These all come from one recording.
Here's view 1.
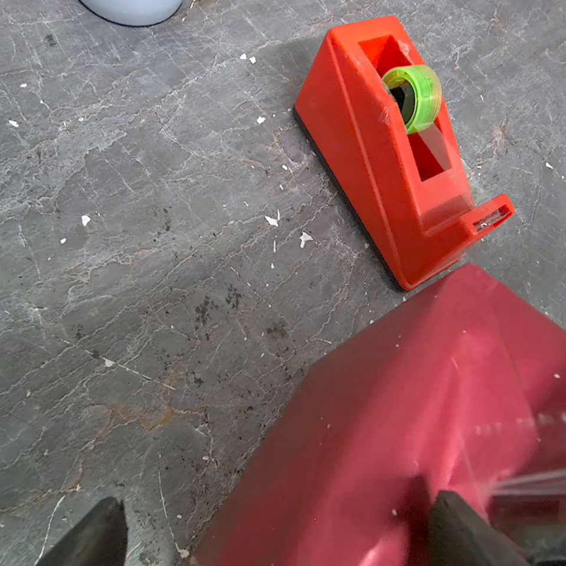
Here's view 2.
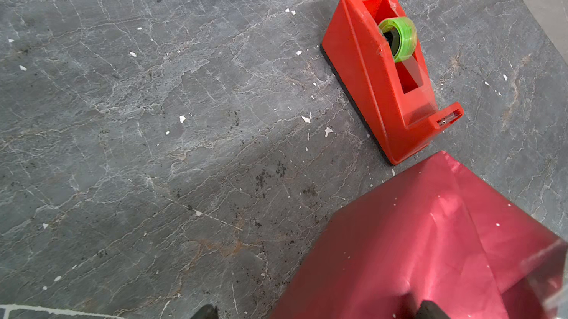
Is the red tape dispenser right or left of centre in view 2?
right
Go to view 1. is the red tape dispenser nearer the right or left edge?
right
